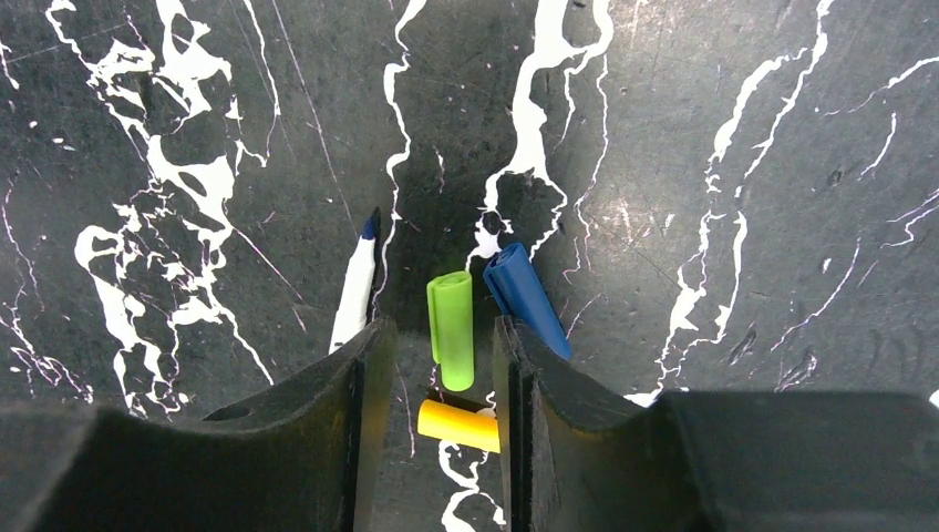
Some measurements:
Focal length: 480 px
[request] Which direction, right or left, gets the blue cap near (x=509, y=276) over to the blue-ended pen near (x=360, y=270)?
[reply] left
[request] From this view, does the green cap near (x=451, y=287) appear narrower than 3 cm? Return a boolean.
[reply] true
